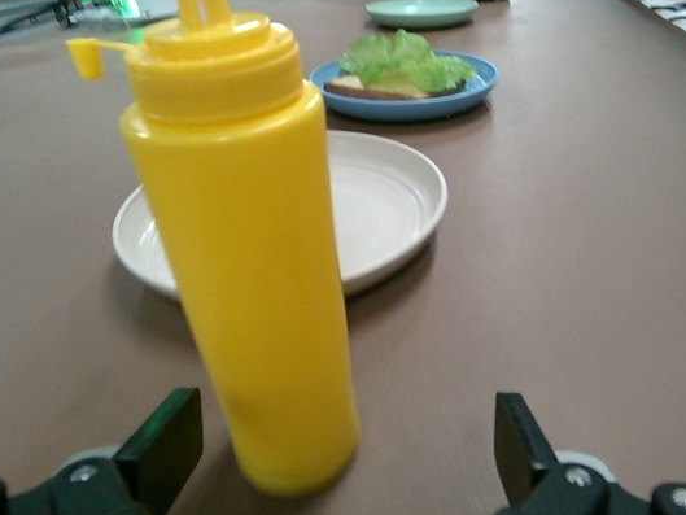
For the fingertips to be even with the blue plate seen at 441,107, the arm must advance 31 cm.
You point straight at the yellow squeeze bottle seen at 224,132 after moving 3 cm left and 8 cm up.
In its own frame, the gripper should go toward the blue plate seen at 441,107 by 6 cm right and 13 cm up.
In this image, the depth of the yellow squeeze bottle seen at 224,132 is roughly 11 cm.
